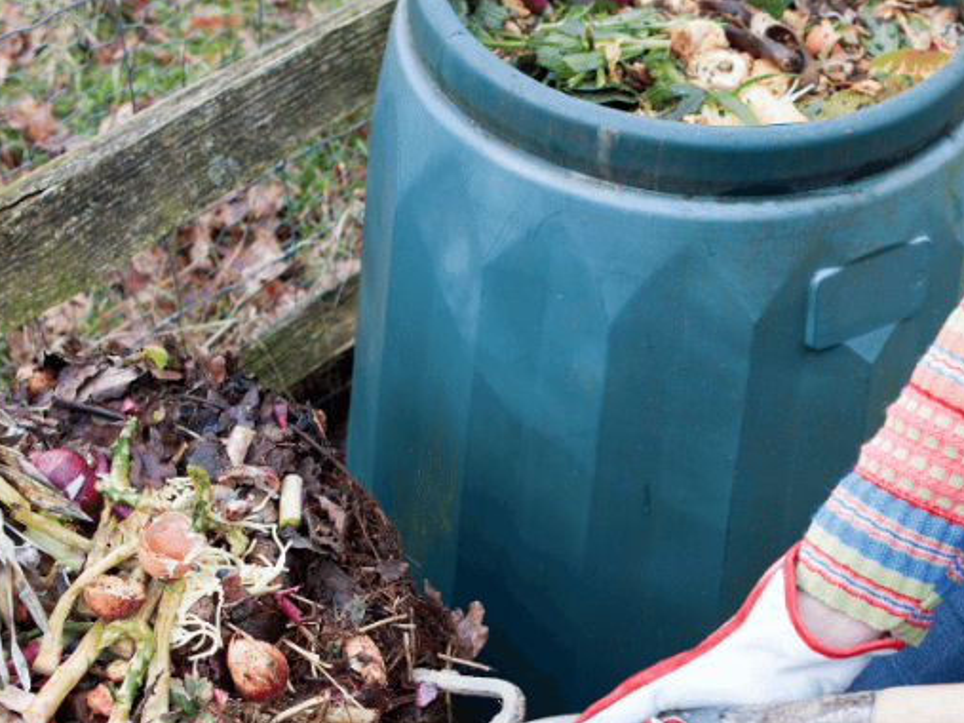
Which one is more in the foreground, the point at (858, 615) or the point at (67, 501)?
Pretty sure it's the point at (858, 615).
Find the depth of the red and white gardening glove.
It's roughly 0.995 m from the lens.
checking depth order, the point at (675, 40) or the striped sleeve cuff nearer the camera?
Going with the striped sleeve cuff.
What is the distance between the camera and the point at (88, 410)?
It's roughly 1.226 m from the lens.
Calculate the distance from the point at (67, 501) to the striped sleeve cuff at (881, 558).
I'd say 0.519 m.
